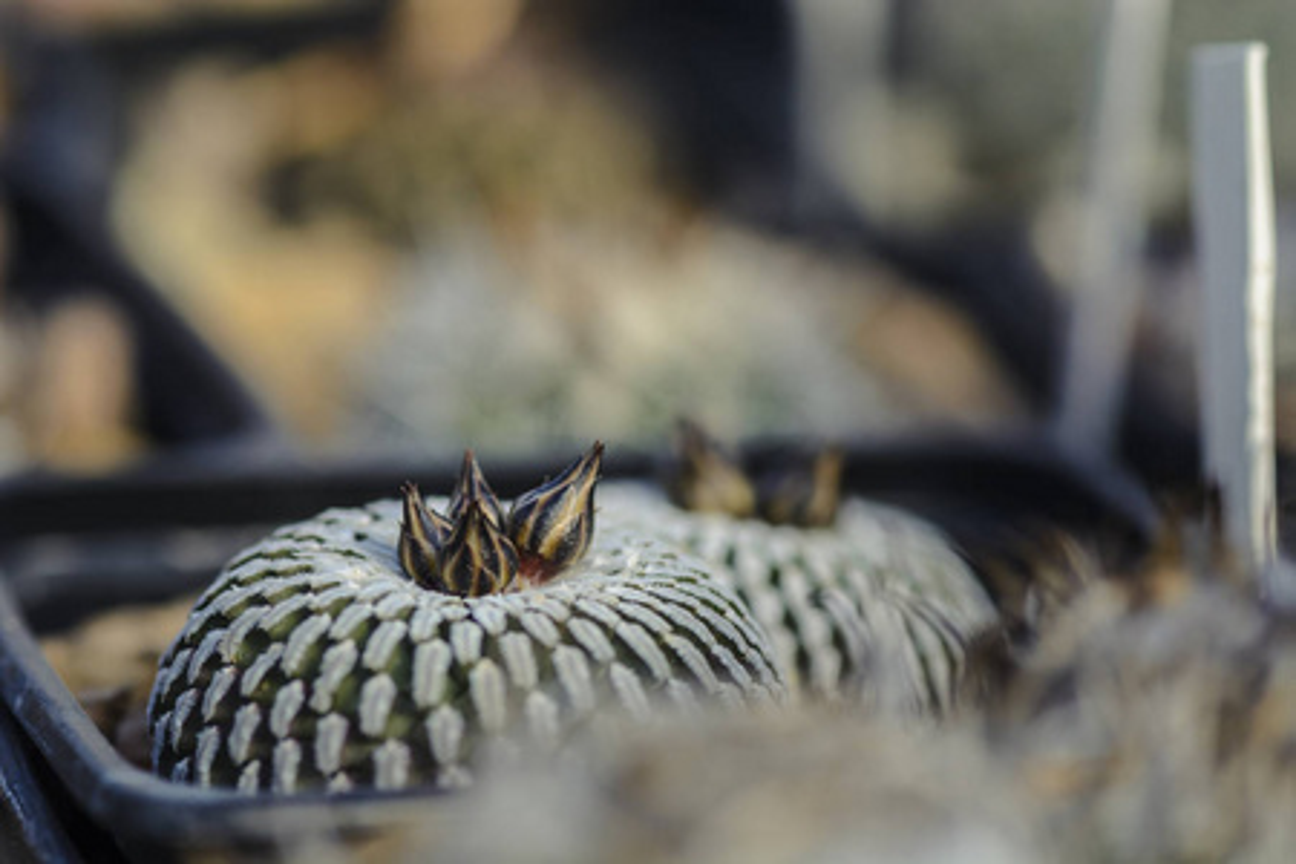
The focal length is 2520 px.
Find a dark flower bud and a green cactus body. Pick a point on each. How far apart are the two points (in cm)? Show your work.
Dark flower bud: pixel (557, 519), depth ~ 17.1 cm
Green cactus body: pixel (433, 658), depth ~ 16.0 cm
Gap across the image ~ 1.1 cm
Depth gap = 17.1 - 16.0 = 1.1 cm
Distance = sqrt(gap across the image**2 + depth gap**2) = sqrt(1.1**2 + 1.1**2) = 1.6 cm
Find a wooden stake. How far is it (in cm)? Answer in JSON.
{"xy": [1239, 298], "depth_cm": 18.7}
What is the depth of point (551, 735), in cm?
15.8
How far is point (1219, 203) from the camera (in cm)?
18.7
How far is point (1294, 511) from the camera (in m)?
0.188
